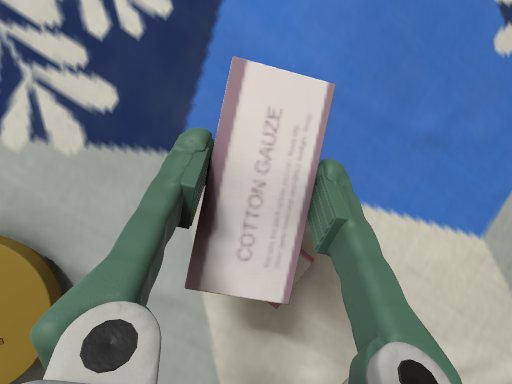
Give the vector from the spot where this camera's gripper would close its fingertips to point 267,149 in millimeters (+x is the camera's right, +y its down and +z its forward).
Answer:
(3, -9, -11)

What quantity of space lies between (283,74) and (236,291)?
0.328 ft

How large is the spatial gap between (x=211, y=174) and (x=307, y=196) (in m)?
0.045

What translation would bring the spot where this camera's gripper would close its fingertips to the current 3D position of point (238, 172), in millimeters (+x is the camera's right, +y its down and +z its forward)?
(-10, 1, -13)

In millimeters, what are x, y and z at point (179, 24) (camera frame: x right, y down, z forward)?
(-52, -114, 187)

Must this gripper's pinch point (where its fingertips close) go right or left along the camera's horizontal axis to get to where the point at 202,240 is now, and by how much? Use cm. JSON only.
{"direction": "left", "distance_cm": 2.6}

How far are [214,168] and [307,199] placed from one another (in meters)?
0.045

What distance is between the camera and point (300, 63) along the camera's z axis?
198mm

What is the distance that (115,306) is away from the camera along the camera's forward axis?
0.056 m

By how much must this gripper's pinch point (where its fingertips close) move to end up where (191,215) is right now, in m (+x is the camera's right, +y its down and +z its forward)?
(-0.027, 0.019, -0.031)

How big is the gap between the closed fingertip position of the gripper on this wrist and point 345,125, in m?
0.103

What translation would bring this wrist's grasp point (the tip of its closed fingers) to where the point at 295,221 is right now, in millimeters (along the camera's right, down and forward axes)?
(16, 23, -9)

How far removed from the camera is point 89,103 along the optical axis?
0.596 feet

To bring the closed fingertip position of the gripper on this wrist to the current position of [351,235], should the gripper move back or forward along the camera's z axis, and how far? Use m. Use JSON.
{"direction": "back", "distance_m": 0.035}

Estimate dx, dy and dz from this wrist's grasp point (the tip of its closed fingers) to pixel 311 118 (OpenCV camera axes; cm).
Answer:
(2.3, -2.4, -0.9)

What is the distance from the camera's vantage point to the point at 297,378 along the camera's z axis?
0.208 meters

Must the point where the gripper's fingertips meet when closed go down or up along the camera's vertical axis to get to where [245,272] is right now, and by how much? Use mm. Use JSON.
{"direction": "down", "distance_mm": 46}

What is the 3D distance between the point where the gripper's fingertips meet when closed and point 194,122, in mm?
80

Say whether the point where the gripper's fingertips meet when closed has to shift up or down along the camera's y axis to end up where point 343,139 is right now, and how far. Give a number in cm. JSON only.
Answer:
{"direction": "up", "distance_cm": 2.9}

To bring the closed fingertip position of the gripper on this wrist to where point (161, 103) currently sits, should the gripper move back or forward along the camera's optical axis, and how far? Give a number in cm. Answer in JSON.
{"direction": "forward", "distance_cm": 5.1}
